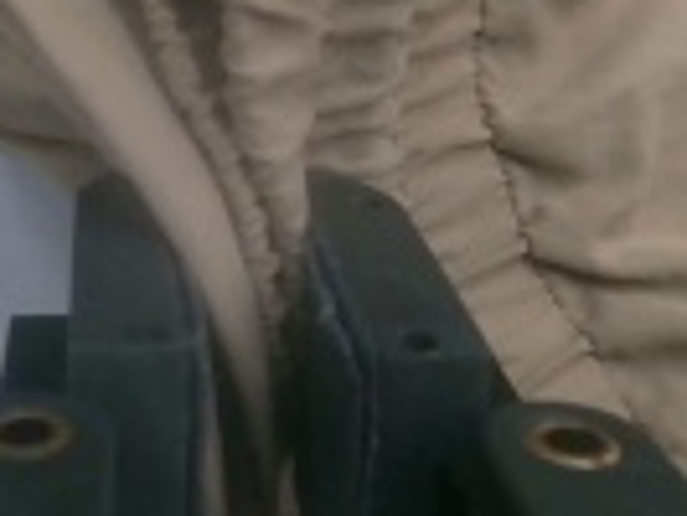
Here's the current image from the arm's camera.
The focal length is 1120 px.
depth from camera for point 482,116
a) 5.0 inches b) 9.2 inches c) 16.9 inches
a
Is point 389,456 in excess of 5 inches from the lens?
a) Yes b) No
b
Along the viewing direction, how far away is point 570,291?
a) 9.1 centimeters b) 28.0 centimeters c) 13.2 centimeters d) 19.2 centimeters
c
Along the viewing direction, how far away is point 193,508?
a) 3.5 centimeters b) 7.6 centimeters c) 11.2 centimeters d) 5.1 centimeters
b
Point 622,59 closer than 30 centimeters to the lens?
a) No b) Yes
b
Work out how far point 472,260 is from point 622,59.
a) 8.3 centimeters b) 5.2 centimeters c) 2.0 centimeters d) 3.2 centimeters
d
